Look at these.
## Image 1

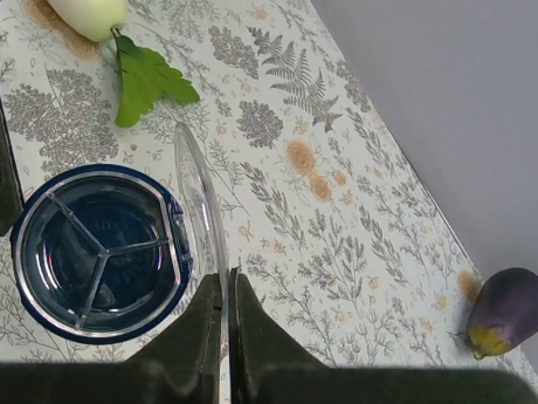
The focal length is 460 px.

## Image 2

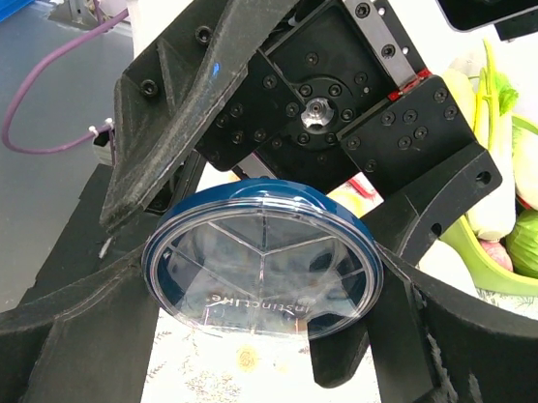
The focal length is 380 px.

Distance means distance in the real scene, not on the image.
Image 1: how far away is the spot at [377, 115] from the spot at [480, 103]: Roughly 4.9in in a straight line.
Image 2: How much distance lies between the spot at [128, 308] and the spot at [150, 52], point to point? 3.7in or so.
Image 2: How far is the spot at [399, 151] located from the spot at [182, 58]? About 4.0in, straight-line.
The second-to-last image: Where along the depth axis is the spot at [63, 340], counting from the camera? Its depth is about 12.2in.
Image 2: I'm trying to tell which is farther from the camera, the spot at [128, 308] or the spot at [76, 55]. That's the spot at [76, 55].
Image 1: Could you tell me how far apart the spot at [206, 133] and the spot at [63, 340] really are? Roughly 9.3in in a straight line.
